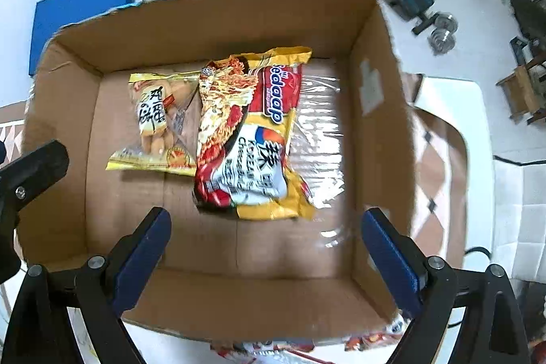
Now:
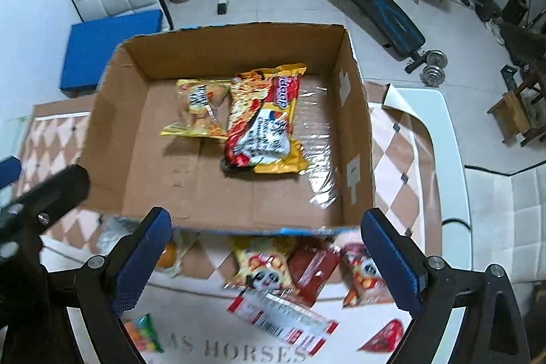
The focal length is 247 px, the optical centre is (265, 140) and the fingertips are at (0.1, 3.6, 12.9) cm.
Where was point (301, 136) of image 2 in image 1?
[302, 156]
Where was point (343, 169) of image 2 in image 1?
[359, 206]
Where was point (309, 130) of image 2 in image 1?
[313, 147]
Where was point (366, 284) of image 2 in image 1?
[372, 338]
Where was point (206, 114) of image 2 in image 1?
[165, 132]
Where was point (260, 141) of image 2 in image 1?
[243, 175]
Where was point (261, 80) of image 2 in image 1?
[244, 73]
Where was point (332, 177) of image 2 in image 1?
[344, 218]
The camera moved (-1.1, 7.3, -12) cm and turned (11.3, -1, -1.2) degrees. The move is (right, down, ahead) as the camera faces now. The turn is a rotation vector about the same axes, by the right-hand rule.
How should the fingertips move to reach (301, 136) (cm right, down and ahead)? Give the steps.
Same point in image 1: (302, 156)
Lens distortion: small
With the camera's turn undone = (302, 156) rotated by (-11.3, 1, 1.2) degrees = (307, 207)
Shift in y = 207 - 136 = 71 px
Pixels from centre = 207 - 140 = 67 px
Depth = (focal length * move down - pixels from centre * move ahead) / shift = (247 * 7.3 - 67 * (-12)) / 71 = (1803.1 - (-804)) / 71 = 2607.1 / 71 = 36.7 cm
Right of the camera = (x - centre x) * depth / focal length = (301 - 265) * 36.7 / 247 = 5.3 cm
Down from the camera = (y - centre y) * depth / focal length = (136 - 140) * 36.7 / 247 = -0.6 cm
Offset = (right, down, depth) - fingertips = (5.3, -0.6, 36.7) - (0.1, 3.6, 12.9) = (5.2, -4.2, 23.8) cm
Between the fingers? no
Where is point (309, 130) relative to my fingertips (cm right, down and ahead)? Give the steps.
Same point in image 1: (313, 147)
Lens distortion: small
With the camera's turn undone = (313, 147) rotated by (-11.3, 1, 1.2) degrees = (318, 198)
Shift in y = 198 - 130 = 68 px
Pixels from centre = 198 - 140 = 58 px
Depth = (focal length * move down - pixels from centre * move ahead) / shift = (247 * 7.3 - 58 * (-12)) / 68 = (1803.1 - (-696)) / 68 = 2499.1 / 68 = 36.8 cm
Right of the camera = (x - centre x) * depth / focal length = (309 - 265) * 36.8 / 247 = 6.6 cm
Down from the camera = (y - centre y) * depth / focal length = (130 - 140) * 36.8 / 247 = -1.5 cm
Offset = (right, down, depth) - fingertips = (6.6, -1.5, 36.8) - (0.1, 3.6, 12.9) = (6.5, -5.1, 23.9) cm
Between the fingers? no
